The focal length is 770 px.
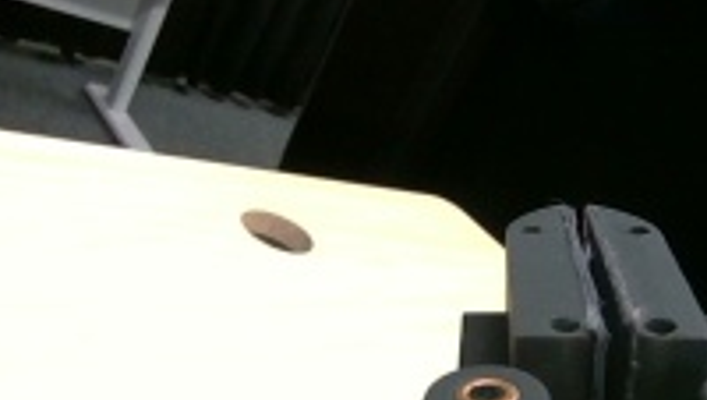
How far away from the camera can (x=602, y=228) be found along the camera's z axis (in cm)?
10.4

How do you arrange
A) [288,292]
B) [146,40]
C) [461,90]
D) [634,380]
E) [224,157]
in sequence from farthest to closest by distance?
1. [224,157]
2. [146,40]
3. [461,90]
4. [288,292]
5. [634,380]

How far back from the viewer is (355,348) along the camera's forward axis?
0.437 meters

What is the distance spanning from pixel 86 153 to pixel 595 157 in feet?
4.007

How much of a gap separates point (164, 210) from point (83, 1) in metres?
1.728

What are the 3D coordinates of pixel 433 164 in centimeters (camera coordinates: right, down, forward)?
(19.5, -8.5, 184.9)

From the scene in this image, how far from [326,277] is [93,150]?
0.533 feet

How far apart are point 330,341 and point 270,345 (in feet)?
0.126

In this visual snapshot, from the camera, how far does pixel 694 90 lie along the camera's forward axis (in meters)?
1.378

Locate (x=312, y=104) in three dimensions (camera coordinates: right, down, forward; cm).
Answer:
(-7.8, -20.1, 168.2)

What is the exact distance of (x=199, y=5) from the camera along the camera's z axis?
8.156 ft

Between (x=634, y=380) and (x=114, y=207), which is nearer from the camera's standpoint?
(x=634, y=380)

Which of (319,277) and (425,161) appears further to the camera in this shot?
(425,161)

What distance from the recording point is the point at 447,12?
1.683m

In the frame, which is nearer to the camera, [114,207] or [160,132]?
[114,207]

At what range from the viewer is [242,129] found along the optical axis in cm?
255.3

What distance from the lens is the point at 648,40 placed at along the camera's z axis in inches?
57.65

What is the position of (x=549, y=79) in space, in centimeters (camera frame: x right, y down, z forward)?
(43.0, -26.5, 164.4)

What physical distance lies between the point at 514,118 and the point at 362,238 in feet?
3.957

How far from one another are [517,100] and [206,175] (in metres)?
1.257

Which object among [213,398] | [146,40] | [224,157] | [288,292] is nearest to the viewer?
[213,398]

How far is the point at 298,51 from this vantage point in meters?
2.719

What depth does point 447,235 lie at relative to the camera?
65.3cm
